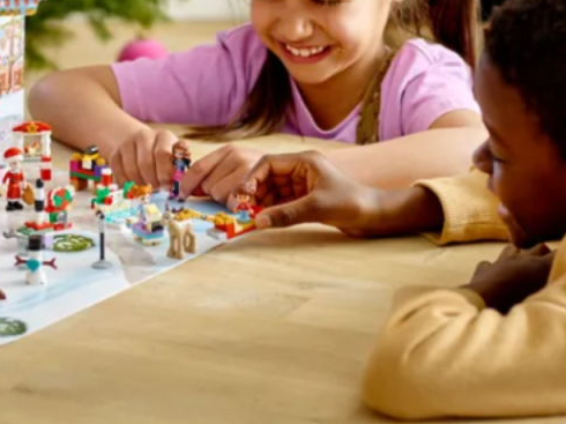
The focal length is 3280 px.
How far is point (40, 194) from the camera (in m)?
2.61
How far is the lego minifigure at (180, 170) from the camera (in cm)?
267.7
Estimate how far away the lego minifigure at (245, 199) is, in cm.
261.1
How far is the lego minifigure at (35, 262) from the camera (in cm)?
247.3
